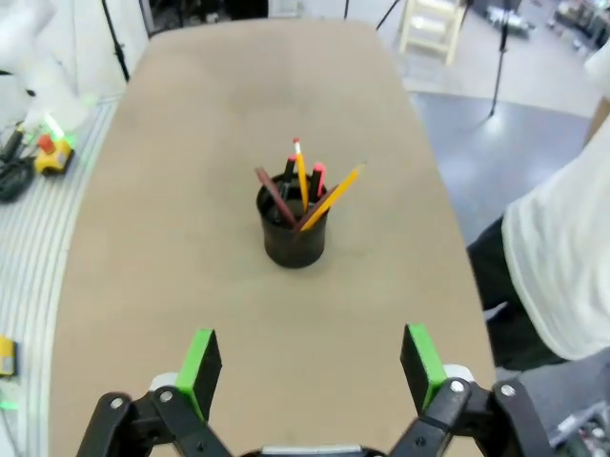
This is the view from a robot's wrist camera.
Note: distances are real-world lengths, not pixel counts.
[INFO] the spot at pixel <74, 369> to the spot at pixel <242, 304> dist: 0.258 meters
[INFO] depth at the spot at pixel <246, 206>: 0.501 meters
[INFO] the spot at pixel <587, 307> camera range: 0.409 meters
[INFO] depth at the spot at pixel <74, 369>: 0.372 meters
